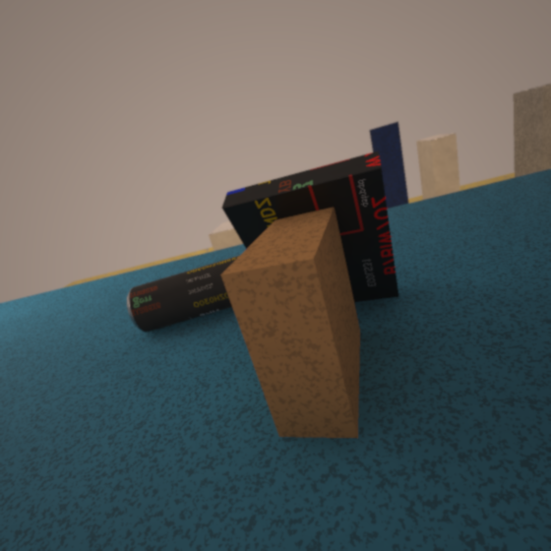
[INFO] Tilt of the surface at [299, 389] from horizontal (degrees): 90
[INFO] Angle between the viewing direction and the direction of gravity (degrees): 70
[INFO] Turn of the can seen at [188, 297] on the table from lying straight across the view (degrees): 6
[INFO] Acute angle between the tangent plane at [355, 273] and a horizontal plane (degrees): 64
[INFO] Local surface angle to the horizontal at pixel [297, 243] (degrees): 0
